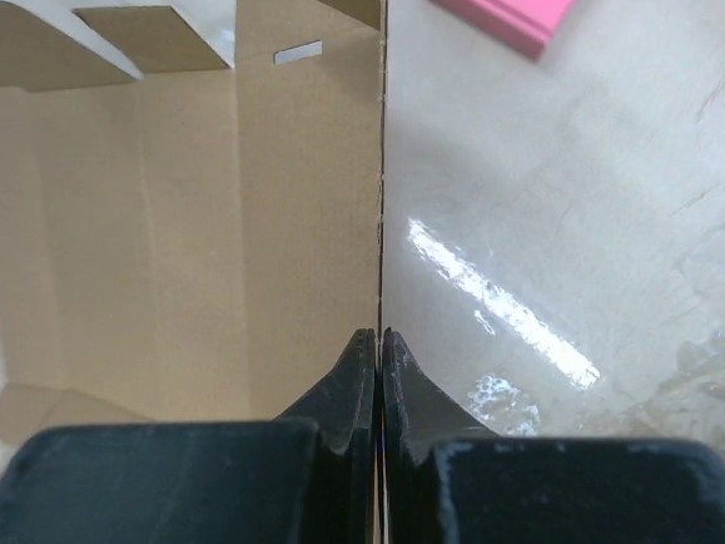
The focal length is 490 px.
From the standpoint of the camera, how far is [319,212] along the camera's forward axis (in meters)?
0.208

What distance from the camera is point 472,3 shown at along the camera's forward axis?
0.272 m

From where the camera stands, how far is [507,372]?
286 mm

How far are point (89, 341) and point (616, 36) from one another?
35.4 centimetres

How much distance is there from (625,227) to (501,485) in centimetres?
29.2

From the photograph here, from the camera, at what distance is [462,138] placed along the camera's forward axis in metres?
0.291

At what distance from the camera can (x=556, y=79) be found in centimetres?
28.6

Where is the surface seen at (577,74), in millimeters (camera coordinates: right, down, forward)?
(127, -117, 285)

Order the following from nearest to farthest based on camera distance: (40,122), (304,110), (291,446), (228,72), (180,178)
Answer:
(291,446), (304,110), (228,72), (180,178), (40,122)

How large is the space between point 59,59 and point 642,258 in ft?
1.044

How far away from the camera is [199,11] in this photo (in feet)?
1.014

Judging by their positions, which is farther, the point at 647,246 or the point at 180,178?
the point at 647,246

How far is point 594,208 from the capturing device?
283 mm

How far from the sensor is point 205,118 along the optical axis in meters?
0.234

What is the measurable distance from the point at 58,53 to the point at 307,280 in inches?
5.90

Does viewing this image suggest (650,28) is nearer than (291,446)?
No

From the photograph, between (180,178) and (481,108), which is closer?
(180,178)

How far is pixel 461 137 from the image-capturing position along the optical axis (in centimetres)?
29.1

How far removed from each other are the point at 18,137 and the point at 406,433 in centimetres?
29.5

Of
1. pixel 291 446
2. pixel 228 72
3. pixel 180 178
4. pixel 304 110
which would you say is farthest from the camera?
pixel 180 178

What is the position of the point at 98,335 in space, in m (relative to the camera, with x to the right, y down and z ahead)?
(-0.149, 0.036, 0.283)

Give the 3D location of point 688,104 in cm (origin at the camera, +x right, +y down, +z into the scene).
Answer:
(19.0, -9.8, 27.8)

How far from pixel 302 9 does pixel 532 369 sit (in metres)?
0.221
